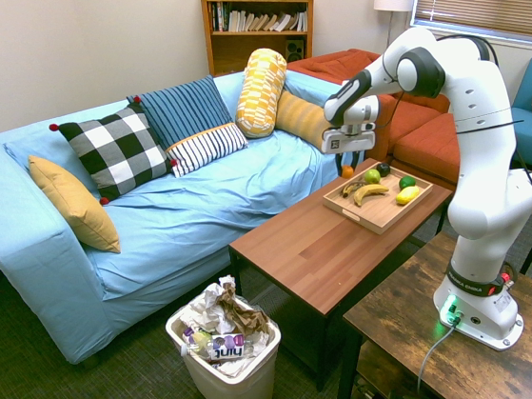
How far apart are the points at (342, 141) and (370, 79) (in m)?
0.352
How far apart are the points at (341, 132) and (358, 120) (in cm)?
14.0
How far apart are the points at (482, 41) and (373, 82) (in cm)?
27.2
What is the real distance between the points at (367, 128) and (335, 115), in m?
0.219
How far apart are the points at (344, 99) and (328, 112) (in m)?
0.087
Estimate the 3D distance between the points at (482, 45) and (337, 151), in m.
0.609
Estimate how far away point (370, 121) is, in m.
1.204
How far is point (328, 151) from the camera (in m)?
1.325
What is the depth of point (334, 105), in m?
1.136
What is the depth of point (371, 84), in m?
0.999
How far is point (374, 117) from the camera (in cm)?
119.3
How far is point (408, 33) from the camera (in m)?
0.870
